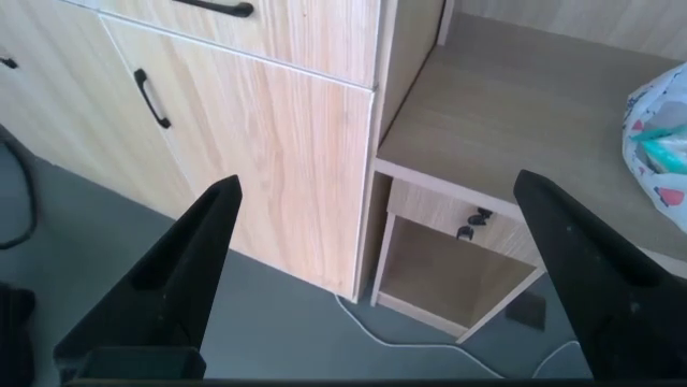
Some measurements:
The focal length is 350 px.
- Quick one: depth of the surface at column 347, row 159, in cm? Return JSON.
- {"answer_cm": 54.7}
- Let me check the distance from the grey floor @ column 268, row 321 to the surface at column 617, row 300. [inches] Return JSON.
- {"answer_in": 44.2}
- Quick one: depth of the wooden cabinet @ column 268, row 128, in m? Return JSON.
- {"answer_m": 0.566}
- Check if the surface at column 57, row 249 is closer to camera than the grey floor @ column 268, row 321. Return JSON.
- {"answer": false}
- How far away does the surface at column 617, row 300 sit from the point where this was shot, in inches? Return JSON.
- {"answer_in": 3.1}
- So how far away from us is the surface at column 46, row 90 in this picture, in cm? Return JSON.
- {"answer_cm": 81.6}
